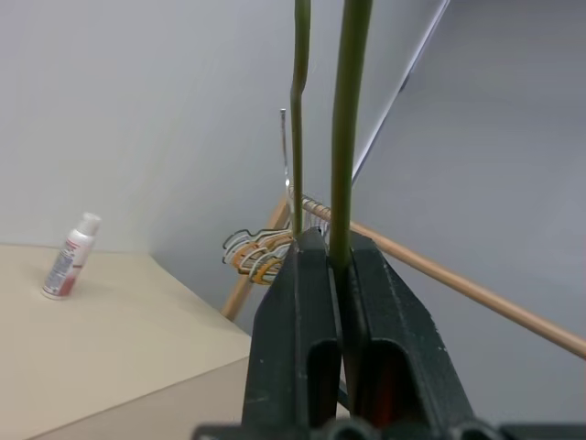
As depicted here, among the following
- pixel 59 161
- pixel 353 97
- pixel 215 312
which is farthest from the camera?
pixel 215 312

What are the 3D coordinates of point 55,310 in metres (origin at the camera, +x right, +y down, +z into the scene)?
(-0.327, 0.125, 0.495)

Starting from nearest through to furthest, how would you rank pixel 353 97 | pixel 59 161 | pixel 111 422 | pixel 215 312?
pixel 353 97, pixel 111 422, pixel 59 161, pixel 215 312

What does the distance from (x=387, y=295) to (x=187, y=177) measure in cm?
82.9

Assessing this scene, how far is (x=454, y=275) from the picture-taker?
26.87 inches

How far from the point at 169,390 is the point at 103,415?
0.099 m

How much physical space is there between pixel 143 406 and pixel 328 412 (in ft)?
1.380

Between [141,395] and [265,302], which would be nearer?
[265,302]

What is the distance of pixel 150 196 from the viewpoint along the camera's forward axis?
2.575 feet

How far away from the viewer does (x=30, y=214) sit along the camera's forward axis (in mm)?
597

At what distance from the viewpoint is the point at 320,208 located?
0.776 m

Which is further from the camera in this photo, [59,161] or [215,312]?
[215,312]

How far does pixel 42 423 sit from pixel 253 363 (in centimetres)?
37.7

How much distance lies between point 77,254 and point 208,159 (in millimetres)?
415

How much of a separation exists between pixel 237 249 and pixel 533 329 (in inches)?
21.22

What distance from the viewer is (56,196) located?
2.021 feet

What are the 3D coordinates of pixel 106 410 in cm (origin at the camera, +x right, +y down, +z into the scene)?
(-19.3, 19.9, 37.3)

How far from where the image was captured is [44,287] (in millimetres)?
525

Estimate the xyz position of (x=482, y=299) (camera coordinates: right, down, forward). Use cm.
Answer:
(35.0, 14.6, 65.7)

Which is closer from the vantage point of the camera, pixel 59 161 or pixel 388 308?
pixel 388 308

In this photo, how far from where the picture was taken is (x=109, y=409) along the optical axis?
375mm

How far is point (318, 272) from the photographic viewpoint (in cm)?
7.1

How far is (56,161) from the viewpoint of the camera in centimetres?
59.1
